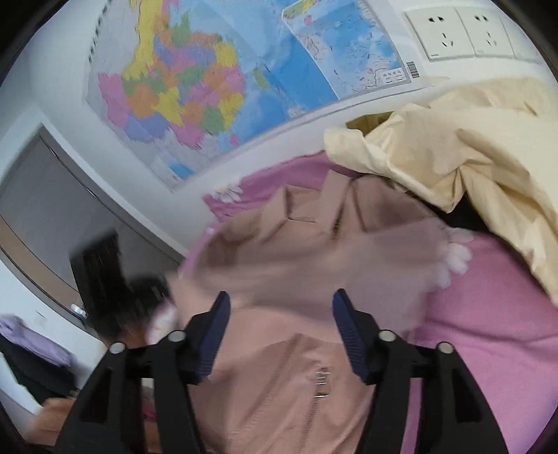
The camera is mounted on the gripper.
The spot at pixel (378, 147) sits 19.6 cm from the camera.
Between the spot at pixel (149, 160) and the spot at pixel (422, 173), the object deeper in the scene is the spot at pixel (149, 160).
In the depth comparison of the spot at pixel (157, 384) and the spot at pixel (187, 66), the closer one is the spot at pixel (157, 384).
